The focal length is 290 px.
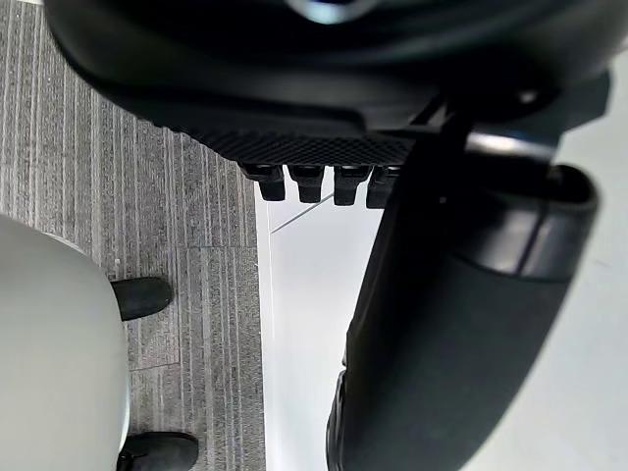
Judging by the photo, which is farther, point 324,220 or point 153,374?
point 153,374

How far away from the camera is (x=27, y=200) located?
0.48 meters

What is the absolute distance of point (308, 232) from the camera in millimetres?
387

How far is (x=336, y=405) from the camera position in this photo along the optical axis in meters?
0.07

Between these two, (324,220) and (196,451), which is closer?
(324,220)

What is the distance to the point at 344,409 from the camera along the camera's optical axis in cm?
6.2

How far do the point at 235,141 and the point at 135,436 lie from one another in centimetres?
62.8

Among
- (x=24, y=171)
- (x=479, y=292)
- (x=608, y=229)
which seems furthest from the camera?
(x=24, y=171)

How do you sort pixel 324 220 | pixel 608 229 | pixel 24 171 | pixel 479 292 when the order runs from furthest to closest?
pixel 24 171 → pixel 324 220 → pixel 608 229 → pixel 479 292

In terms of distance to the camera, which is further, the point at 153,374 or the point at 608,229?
the point at 153,374

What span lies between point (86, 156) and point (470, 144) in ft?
2.19

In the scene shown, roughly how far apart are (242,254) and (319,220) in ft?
1.00

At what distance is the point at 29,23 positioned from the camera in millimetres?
491

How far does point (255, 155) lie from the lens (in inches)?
2.95

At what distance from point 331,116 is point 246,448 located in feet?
2.24

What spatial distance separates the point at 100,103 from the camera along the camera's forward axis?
1.741 ft

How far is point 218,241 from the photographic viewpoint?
592 mm

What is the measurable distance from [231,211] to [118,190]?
0.644 ft

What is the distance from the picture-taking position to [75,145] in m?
0.51

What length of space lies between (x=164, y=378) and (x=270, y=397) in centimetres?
19.3

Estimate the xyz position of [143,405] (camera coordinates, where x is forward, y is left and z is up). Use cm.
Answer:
(50.7, 31.9, -27.4)

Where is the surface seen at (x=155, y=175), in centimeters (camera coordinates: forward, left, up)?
(55.8, 32.7, 13.9)

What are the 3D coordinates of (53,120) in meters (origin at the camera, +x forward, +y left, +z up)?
(0.502, 0.475, 0.221)
